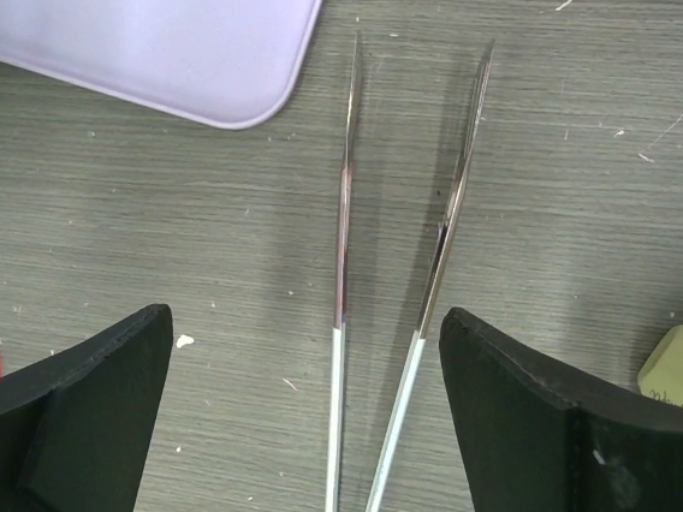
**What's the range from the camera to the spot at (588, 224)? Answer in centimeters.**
It's 27.4 cm away.

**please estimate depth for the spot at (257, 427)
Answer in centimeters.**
Maybe 29.1 cm.

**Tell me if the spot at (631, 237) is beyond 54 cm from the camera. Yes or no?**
no

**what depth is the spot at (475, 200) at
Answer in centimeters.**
Somewhere near 27.8 cm.

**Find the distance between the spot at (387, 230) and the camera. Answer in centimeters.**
Maybe 28.2 cm.

